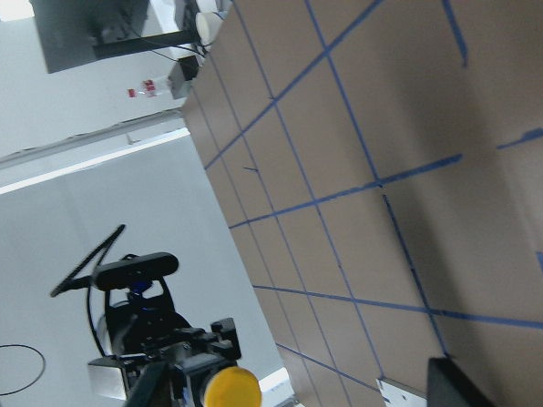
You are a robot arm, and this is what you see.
Question: Where's the yellow button relative to the claw, left or right?
Answer: left

Question: How far does the hand need to go straight ahead to be even with the yellow button? Give it in millimetres.
Answer: 115

